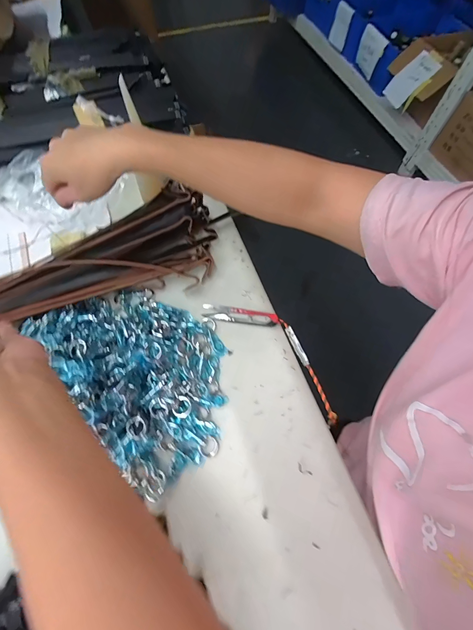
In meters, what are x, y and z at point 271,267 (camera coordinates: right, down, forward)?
(0.167, -0.224, 1.324)

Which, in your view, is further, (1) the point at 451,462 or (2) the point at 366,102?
(2) the point at 366,102

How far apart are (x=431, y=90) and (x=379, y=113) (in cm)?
24.3

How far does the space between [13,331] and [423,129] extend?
6.513ft

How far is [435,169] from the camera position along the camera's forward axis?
150.4 cm

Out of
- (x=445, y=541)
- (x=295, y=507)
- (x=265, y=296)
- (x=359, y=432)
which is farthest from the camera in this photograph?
(x=359, y=432)

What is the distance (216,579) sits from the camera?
28.4cm

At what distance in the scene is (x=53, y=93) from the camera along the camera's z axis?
0.52 meters

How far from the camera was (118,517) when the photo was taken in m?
0.17

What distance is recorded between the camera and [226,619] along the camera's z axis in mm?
270

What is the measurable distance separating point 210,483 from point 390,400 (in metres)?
0.22

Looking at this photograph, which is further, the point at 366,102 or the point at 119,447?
the point at 366,102

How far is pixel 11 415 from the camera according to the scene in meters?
0.17

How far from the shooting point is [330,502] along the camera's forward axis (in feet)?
1.01

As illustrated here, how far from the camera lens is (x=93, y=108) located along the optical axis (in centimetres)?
48.8

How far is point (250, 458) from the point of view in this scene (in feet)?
1.07

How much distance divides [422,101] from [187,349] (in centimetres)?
195.9

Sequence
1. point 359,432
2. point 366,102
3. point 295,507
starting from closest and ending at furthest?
point 295,507 → point 359,432 → point 366,102

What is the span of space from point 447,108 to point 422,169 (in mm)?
273

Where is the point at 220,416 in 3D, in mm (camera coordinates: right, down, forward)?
(-19, 124, 345)

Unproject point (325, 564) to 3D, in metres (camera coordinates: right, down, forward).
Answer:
(0.090, 0.254, 0.286)

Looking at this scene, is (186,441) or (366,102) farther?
(366,102)

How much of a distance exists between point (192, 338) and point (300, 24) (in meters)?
2.73
